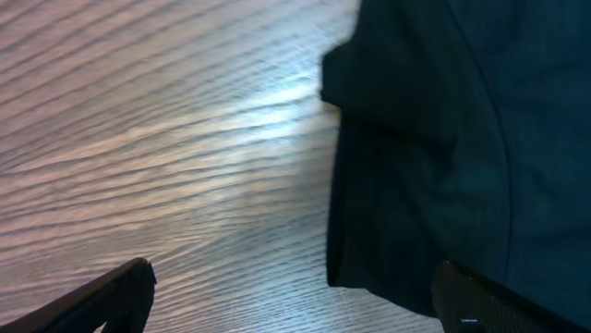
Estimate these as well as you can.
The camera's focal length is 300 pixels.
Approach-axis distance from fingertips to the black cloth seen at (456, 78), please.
About 8.2 centimeters.
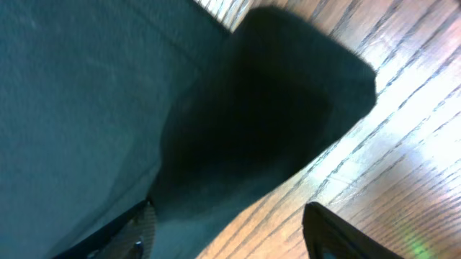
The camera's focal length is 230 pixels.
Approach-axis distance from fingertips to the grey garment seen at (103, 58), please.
About 4.0 centimeters.
